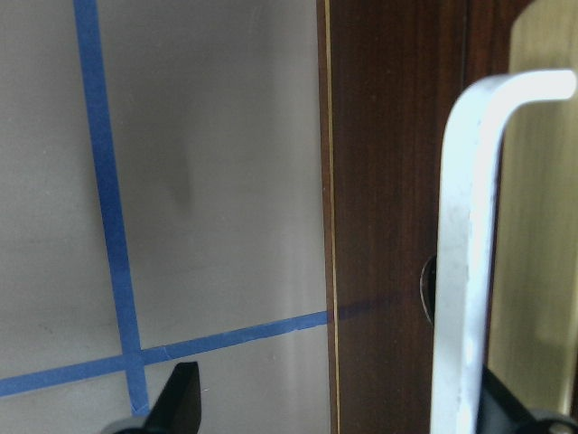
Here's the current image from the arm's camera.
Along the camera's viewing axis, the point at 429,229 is 0.179 m out.
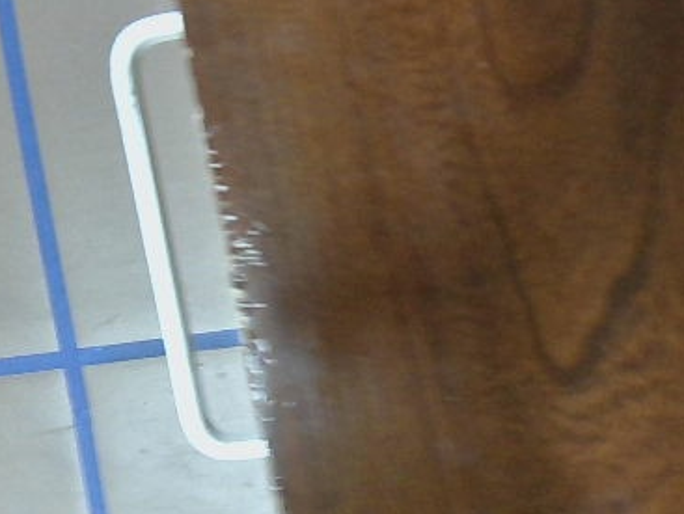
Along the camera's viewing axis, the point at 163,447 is 0.487 m out.
